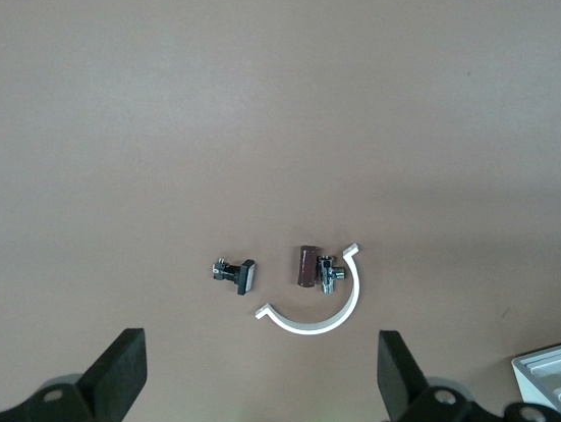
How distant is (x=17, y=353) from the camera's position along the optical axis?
70.1 cm

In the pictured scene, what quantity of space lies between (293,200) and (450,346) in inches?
14.01

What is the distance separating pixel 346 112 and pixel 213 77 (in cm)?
20.8

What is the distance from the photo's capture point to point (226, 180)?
2.039 ft

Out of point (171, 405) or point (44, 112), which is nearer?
point (44, 112)

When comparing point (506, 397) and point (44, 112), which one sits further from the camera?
point (506, 397)

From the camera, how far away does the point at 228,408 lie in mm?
696

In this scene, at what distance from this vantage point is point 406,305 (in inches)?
25.24

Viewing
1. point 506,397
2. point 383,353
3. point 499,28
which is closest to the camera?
point 383,353

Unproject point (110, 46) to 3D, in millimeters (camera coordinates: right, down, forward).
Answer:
(-258, -249, 592)

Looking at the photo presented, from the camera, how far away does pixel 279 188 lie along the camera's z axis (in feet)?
2.028

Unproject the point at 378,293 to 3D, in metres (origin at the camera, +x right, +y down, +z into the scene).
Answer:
(0.159, 0.133, 0.640)

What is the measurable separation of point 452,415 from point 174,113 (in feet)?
1.916

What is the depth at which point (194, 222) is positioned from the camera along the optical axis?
63.7cm

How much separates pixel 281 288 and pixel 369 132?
286mm

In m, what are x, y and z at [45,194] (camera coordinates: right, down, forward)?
(-0.383, -0.028, 0.644)

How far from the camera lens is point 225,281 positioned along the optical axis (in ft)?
2.141

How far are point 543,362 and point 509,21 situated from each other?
1.723 ft

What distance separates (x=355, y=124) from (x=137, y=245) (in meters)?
0.398

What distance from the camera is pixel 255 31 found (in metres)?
0.576

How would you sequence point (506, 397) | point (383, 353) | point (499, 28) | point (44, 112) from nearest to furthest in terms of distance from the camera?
point (383, 353) → point (499, 28) → point (44, 112) → point (506, 397)

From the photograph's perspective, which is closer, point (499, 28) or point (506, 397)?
point (499, 28)

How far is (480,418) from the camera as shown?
0.104 m
